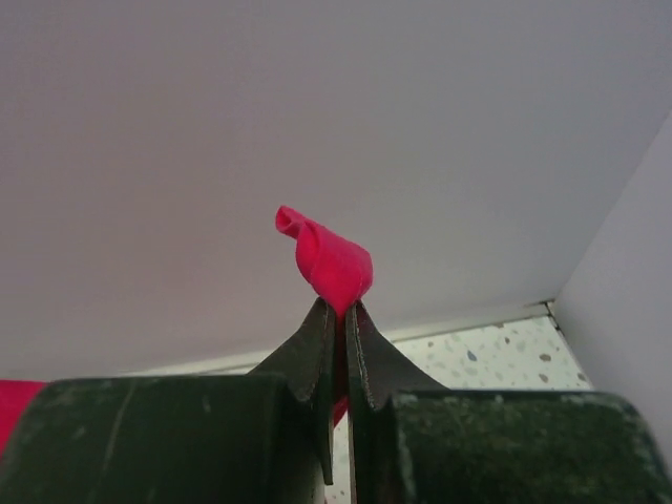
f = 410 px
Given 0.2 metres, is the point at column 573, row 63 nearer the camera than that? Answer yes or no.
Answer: no
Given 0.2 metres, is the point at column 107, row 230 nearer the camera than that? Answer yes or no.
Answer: no
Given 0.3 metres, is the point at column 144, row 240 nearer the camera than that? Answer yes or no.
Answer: no
